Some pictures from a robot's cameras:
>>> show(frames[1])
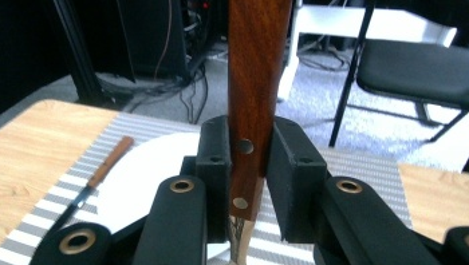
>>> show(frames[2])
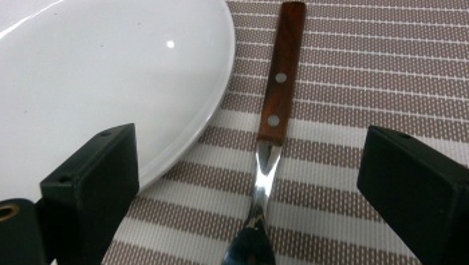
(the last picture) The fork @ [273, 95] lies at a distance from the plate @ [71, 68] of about 14 cm.
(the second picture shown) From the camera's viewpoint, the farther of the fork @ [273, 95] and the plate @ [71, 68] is the plate.
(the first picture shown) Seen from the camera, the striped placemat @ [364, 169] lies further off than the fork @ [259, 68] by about 33 cm.
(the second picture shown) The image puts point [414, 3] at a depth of 19 cm.
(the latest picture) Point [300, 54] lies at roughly 18 cm from the camera.
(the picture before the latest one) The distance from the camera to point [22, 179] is 39 cm.
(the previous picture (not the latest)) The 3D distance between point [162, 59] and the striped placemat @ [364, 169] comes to 140 cm.
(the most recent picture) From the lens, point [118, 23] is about 20 cm away.
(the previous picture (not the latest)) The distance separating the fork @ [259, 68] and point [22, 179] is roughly 45 cm.
